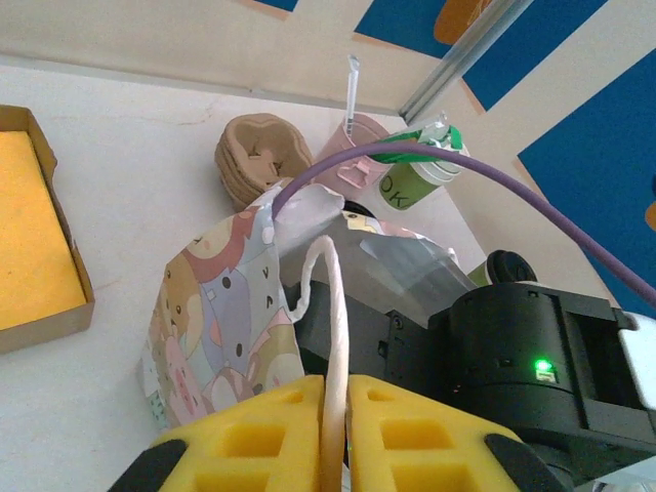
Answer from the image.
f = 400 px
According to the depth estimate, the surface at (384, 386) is 83 mm from the camera.
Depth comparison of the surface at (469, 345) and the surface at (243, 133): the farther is the surface at (243, 133).
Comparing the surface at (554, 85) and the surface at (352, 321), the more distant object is the surface at (554, 85).
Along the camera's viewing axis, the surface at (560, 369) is 156 mm out.
